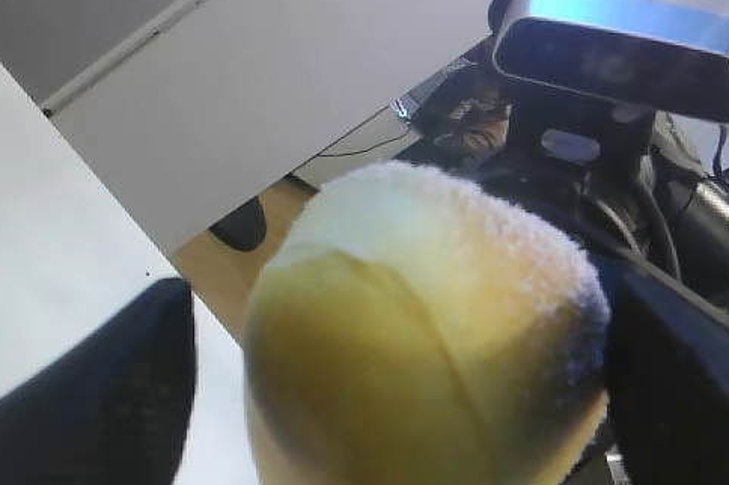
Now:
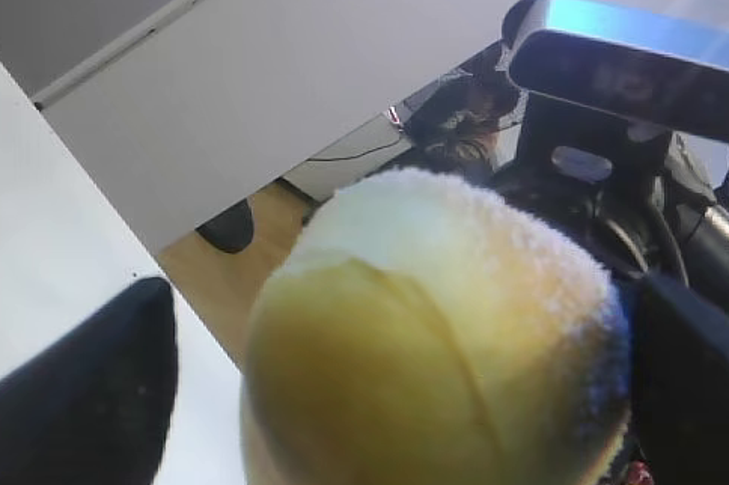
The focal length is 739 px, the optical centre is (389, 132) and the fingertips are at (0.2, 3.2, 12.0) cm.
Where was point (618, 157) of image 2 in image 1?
[604, 138]
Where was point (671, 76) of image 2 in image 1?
[651, 57]
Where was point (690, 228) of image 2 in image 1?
[682, 203]
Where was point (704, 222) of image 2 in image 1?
[695, 197]
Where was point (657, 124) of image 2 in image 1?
[640, 104]
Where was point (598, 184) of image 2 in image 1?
[587, 165]
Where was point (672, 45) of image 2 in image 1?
[651, 28]
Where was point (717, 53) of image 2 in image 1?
[694, 33]
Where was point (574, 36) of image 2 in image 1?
[558, 23]
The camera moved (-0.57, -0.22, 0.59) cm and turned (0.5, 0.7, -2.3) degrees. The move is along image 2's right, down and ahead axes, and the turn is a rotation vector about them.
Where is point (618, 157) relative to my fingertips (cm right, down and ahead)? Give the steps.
Match in image 1: (604, 138)
Lens distortion: small
Without the rotation = (604, 138) rotated by (-0.5, -0.7, 2.3) degrees = (594, 153)
Shift in x = 594 - 618 = -24 px
Pixels from centre = 594 - 389 = 205 px
Depth = (focal length * move right - pixels from centre * move ahead) / shift = (739 * (-0.57) - 205 * 0.59) / (-24) = (-421.23 - 120.95) / (-24) = -542.18 / (-24) = 22.6 cm
Right of the camera = (x - centre x) * depth / focal length = (618 - 389) * 22.6 / 739 = 7.0 cm
Down from the camera = (y - centre y) * depth / focal length = (157 - 132) * 22.6 / 739 = 0.8 cm
From the fingertips = (right, down, depth) - fingertips = (7.0, 0.8, 22.6) - (0.2, 3.2, 12.0) = (6.8, -2.4, 10.6) cm
Between the fingers? no
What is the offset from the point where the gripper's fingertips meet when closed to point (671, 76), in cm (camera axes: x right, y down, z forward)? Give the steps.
Match in image 1: (651, 57)
Lens distortion: small
Without the rotation = (651, 57) rotated by (-0.5, -0.7, 2.3) degrees = (643, 74)
Shift in x = 643 - 671 = -28 px
Pixels from centre = 643 - 389 = 254 px
Depth = (focal length * move right - pixels from centre * move ahead) / shift = (739 * (-0.57) - 254 * 0.59) / (-28) = (-421.23 - 149.86) / (-28) = -571.09 / (-28) = 20.4 cm
Right of the camera = (x - centre x) * depth / focal length = (671 - 389) * 20.4 / 739 = 7.8 cm
Down from the camera = (y - centre y) * depth / focal length = (76 - 132) * 20.4 / 739 = -1.5 cm
From the fingertips = (right, down, depth) - fingertips = (7.8, -1.5, 20.4) - (0.2, 3.2, 12.0) = (7.6, -4.7, 8.4) cm
Between the fingers? no
